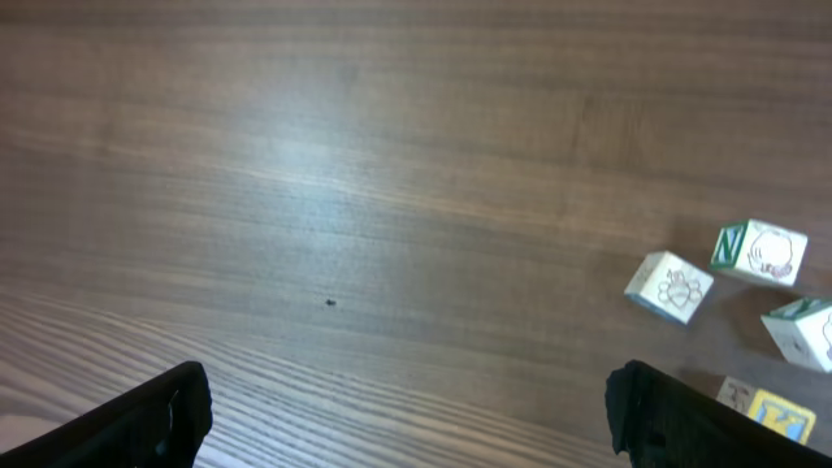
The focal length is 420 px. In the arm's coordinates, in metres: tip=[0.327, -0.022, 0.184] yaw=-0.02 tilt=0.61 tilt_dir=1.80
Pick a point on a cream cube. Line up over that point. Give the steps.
Cream cube: pixel (668, 286)
Going straight down, the gripper lands at: (463, 322)
Offset right in the picture ≈ 0.119 m
Offset up in the picture ≈ 0.024 m
Picture right, in the arm's axes = (cos(yaw), sin(yaw)) = (cos(-0.02), sin(-0.02)) = (1.000, -0.020)
Picture up, in the arm's axes = (-sin(yaw), cos(yaw)) = (0.020, 1.000)
Move = offset right · picture right + offset up · picture up = 0.119 · (1.000, -0.020) + 0.024 · (0.020, 1.000) = (0.119, 0.022) m
New position = tip + move = (0.327, -0.022) + (0.119, 0.022) = (0.446, 0.000) m
Length of the move = √(0.119² + 0.022²) = 0.121 m
Lined up before the move (within 0.02 m)? 0.121 ≥ 0.02, so no
